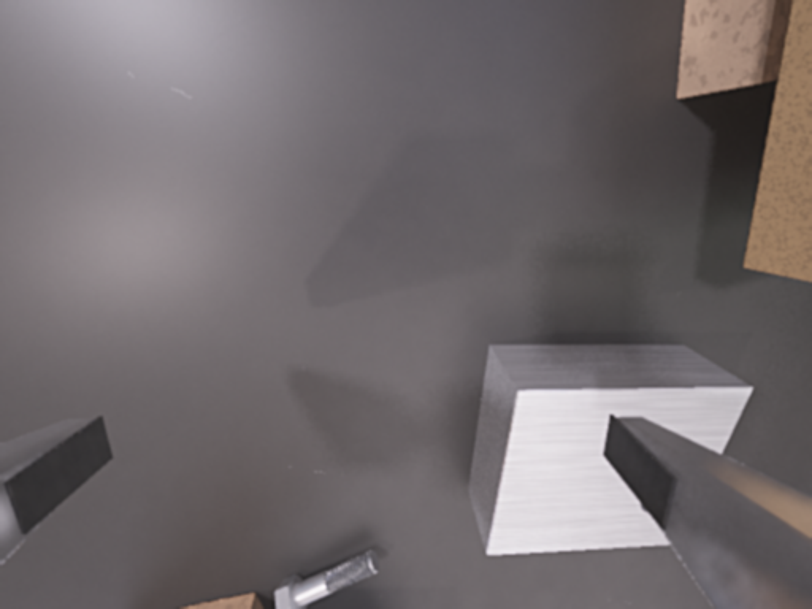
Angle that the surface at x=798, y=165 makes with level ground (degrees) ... 78
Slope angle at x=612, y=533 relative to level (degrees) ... 0
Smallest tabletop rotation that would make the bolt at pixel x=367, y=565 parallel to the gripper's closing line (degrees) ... 28
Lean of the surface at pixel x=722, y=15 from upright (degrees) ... 0
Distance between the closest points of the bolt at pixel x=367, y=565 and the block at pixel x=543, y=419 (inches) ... 2.3
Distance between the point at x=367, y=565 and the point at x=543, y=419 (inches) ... 4.8
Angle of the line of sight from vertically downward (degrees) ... 23
